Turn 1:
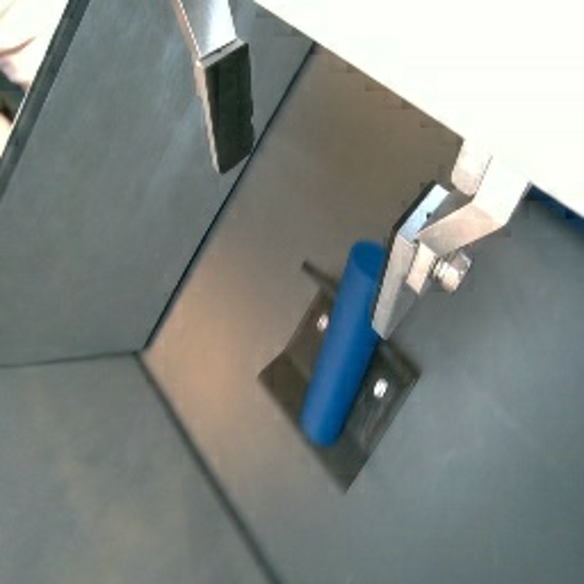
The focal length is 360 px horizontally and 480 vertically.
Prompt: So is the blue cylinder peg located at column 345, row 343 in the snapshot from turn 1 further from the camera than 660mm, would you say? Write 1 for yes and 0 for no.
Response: 0

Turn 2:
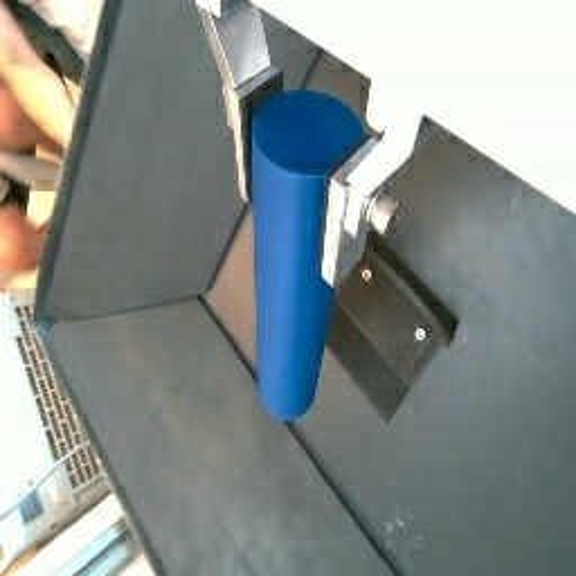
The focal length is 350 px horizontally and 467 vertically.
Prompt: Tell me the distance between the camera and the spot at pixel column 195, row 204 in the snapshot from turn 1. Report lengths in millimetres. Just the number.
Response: 435

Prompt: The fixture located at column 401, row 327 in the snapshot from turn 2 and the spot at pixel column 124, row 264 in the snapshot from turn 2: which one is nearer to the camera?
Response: fixture located at column 401, row 327 in the snapshot from turn 2

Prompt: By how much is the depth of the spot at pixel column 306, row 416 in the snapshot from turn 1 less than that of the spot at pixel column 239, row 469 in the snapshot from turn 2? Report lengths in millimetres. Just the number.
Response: 127

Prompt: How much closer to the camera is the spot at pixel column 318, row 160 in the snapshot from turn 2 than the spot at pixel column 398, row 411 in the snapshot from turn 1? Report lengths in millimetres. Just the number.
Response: 226

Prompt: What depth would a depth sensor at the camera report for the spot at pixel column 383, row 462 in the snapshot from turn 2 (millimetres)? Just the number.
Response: 423

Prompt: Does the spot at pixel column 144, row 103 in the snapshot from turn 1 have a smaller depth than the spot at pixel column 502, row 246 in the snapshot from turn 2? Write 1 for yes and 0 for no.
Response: 0

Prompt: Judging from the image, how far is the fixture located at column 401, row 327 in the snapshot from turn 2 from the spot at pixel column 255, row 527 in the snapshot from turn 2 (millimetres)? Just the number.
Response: 257

